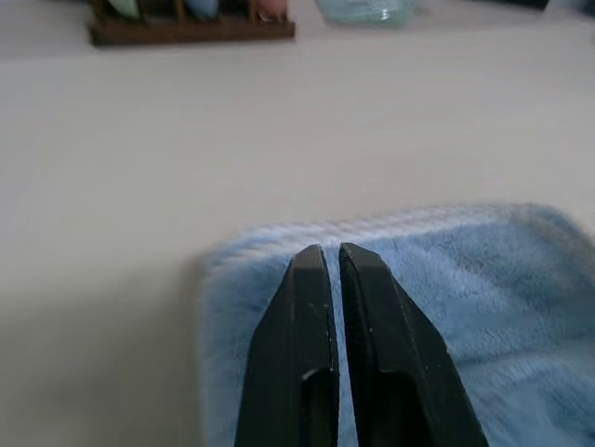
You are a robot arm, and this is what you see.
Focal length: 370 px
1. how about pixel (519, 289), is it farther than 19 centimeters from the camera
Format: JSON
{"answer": false}
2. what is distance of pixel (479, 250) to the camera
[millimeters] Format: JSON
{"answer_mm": 148}
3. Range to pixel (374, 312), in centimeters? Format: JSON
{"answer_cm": 6.8}
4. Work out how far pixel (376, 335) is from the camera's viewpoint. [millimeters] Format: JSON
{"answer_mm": 63}
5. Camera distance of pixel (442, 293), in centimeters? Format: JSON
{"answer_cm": 13.6}
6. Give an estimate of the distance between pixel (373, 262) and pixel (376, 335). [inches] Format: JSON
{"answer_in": 0.9}
